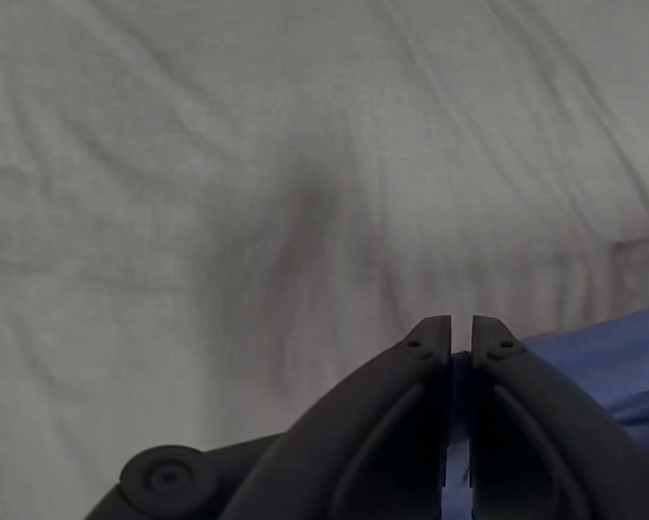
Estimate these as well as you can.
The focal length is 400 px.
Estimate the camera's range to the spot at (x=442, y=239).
11.7 inches.
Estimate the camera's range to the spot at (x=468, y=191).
12.3 inches.
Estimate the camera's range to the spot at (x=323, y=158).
12.7 inches.
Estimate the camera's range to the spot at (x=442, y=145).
12.9 inches.
